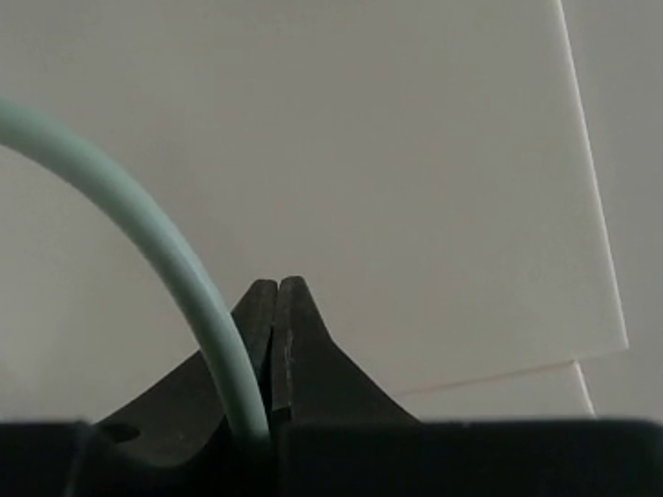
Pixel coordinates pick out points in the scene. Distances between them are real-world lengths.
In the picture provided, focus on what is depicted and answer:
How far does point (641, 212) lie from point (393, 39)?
219 mm

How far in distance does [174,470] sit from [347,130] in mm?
423

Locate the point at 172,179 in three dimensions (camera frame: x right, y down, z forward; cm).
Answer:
(-10.9, -4.7, 48.8)

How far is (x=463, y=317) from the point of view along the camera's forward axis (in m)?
0.557

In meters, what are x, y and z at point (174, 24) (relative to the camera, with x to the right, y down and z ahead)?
(-0.093, -0.132, 0.415)

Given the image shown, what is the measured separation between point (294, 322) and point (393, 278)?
0.422 m

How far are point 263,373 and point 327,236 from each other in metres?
0.416

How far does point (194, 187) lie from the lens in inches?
19.32

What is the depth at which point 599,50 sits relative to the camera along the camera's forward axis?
430 mm

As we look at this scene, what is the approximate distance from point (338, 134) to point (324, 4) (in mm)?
86

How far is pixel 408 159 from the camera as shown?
469 mm

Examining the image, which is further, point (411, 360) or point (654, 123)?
point (411, 360)

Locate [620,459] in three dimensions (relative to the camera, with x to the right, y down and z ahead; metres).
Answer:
(0.013, 0.009, 0.034)

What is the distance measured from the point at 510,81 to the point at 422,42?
0.195 ft

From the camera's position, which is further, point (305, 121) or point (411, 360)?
point (411, 360)

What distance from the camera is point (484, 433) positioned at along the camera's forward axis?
0.112 ft

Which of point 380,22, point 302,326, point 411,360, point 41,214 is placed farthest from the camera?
point 411,360

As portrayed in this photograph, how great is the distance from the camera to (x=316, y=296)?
0.550 meters

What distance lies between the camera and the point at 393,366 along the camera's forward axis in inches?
23.43

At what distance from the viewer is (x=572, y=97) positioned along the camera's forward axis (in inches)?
17.38

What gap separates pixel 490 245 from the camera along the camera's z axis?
0.513 metres

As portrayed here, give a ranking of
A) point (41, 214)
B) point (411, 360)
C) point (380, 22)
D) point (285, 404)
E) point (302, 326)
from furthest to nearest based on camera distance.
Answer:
point (411, 360) > point (41, 214) > point (380, 22) > point (302, 326) > point (285, 404)

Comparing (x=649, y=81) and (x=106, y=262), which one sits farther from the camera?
(x=106, y=262)
